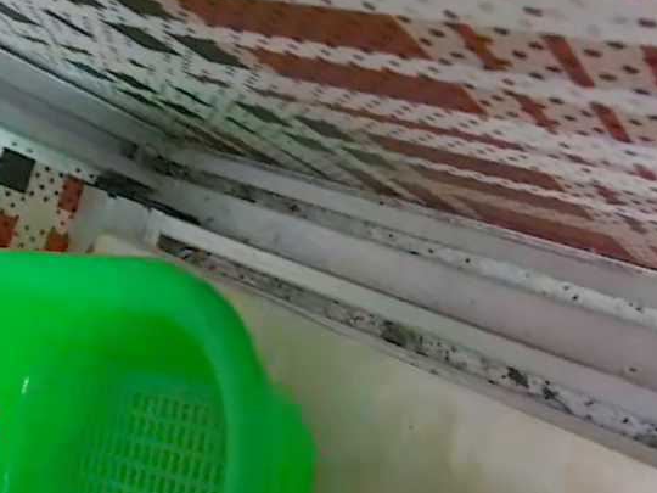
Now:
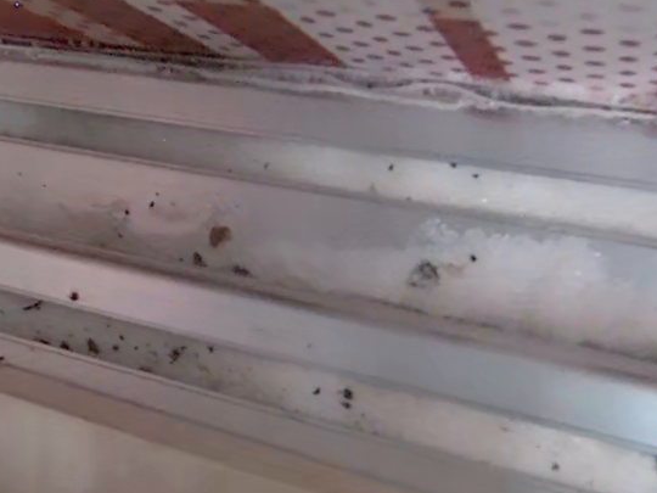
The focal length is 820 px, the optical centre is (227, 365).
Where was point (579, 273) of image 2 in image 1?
out of view
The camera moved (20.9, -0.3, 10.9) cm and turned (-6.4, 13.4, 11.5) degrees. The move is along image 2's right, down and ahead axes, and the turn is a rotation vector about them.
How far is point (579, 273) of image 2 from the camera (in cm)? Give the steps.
In image 1: out of view, so can't triangulate
Depth ~ 15.7 cm
